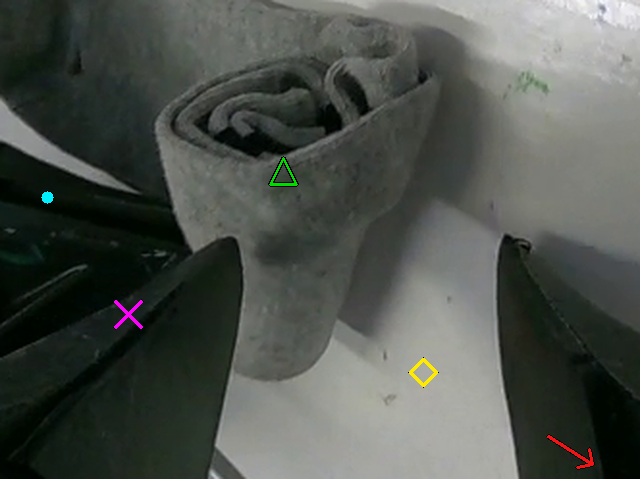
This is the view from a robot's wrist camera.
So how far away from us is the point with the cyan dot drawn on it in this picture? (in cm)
20.4 centimeters
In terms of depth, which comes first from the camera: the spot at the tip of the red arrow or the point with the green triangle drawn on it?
the spot at the tip of the red arrow
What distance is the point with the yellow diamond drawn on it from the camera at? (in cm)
19.3 centimeters
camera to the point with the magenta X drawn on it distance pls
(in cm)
10.8 centimeters
